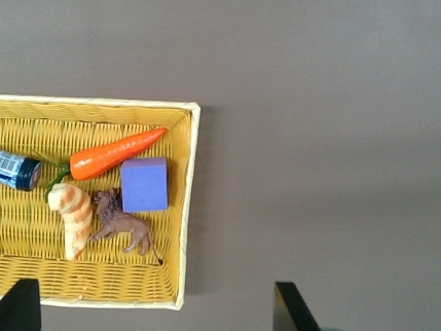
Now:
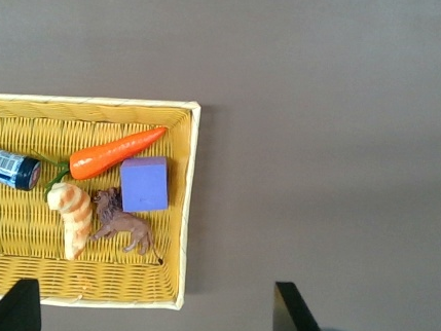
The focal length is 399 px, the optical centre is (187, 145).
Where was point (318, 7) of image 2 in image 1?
[317, 9]
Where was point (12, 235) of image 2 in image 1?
[13, 236]
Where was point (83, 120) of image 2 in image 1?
[84, 121]
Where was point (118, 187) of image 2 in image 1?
[118, 188]
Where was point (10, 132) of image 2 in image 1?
[11, 132]
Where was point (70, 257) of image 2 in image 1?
[70, 257]
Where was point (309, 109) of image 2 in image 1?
[309, 110]
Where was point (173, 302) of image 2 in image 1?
[172, 303]
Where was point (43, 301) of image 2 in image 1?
[43, 301]
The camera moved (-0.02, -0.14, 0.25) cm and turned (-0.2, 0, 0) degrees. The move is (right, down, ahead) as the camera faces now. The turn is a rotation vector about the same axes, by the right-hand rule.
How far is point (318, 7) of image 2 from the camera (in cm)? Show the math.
In image 1: (317, 9)
Lens distortion: small
Without the rotation = (317, 9) rotated by (0.2, 0, 0) degrees = (317, 7)
Disparity in x = 317 - 318 = -1 px, too small to triangulate
Depth by eye ~ 54.7 cm
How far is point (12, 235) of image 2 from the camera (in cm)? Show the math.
In image 1: (13, 236)
Lens distortion: small
Without the rotation = (13, 236) rotated by (0.2, 0, 0) degrees = (13, 235)
Disparity in x = 13 - 12 = 1 px, too small to triangulate
Depth by eye ~ 60.6 cm
